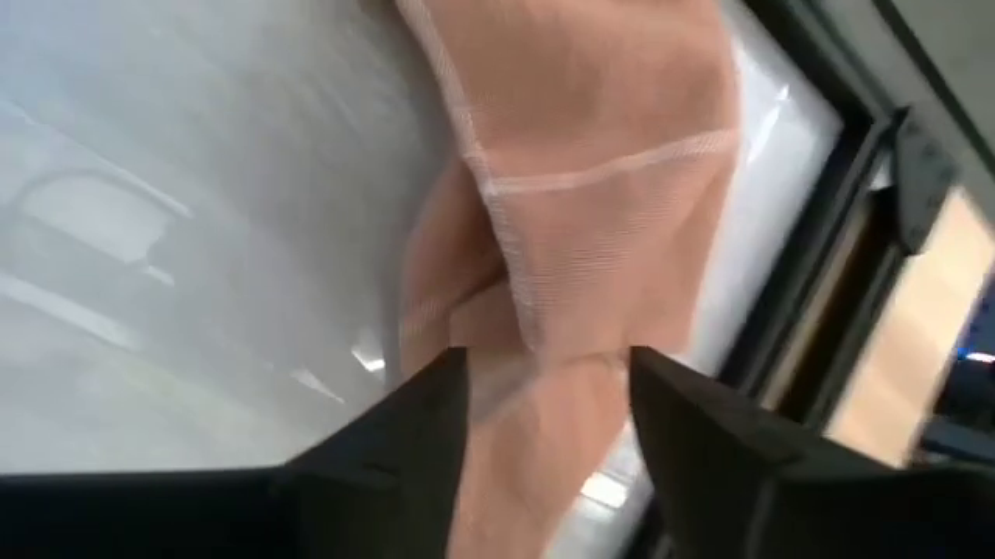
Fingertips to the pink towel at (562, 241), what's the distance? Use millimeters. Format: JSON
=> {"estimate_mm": 56}
